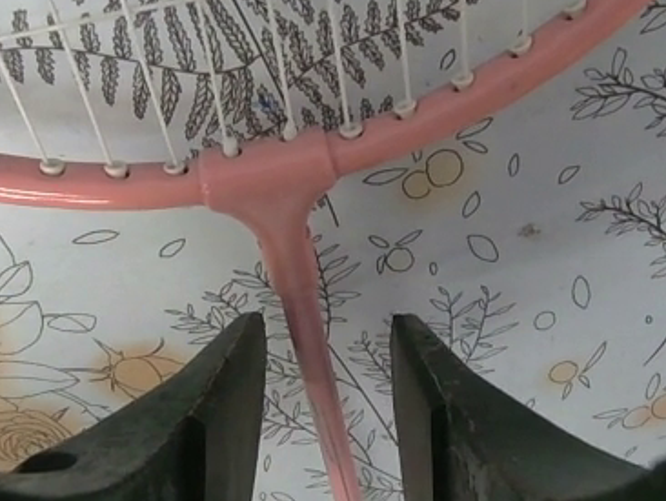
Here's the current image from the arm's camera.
1. Need depth of the spot at pixel (646, 144) from the camera.
14.7 centimeters
2. Need depth of the spot at pixel (639, 42) from the camera.
13.1 centimeters
3. Need depth of the spot at pixel (623, 357) from the camera.
19.2 centimeters
4. Need depth of the spot at pixel (215, 319) from the camera.
16.0 centimeters
5. Need depth of the spot at pixel (433, 394) from the camera.
9.1 centimeters
6. Need depth of the spot at pixel (255, 181) from the camera.
11.6 centimeters
7. How far into the scene is the spot at pixel (532, 55), counting from the camera?
11.3 centimeters
8. How far apart, point to point, are the spot at pixel (433, 394) and the spot at pixel (215, 319)?
7.9 centimeters
